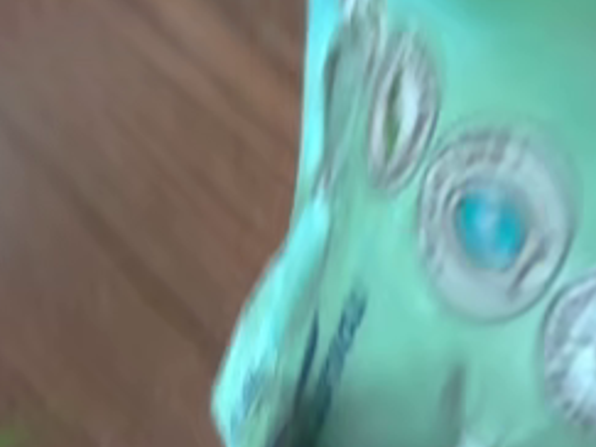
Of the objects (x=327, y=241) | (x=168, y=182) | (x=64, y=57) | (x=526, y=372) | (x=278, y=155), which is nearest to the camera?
(x=526, y=372)

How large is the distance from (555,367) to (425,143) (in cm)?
2.7

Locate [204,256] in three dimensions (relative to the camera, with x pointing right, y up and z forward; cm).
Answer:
(-1.9, -0.7, 17.0)

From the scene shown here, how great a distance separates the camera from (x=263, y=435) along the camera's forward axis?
120 mm

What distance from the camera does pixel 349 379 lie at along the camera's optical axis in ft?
0.334

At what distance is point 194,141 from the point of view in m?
0.161

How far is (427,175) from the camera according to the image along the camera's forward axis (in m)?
0.086

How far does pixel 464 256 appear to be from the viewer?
8.5cm

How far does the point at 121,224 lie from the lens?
19.6 cm

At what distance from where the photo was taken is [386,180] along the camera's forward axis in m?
0.091

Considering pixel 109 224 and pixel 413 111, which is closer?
pixel 413 111

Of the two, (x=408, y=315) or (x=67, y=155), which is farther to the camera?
(x=67, y=155)

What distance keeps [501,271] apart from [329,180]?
3.1 cm

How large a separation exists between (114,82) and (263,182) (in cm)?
5.2

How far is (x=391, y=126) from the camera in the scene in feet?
0.294

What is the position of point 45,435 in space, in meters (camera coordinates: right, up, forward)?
(-0.088, -0.074, 0.288)

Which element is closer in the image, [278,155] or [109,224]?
[278,155]

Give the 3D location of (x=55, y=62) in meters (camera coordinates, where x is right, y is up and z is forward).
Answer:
(-0.058, 0.039, 0.198)

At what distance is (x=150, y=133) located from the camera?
0.568 feet

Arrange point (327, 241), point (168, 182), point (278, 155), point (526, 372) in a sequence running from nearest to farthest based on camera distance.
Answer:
point (526, 372) < point (327, 241) < point (278, 155) < point (168, 182)

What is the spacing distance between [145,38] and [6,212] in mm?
111

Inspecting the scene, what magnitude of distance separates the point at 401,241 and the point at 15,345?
0.731 ft
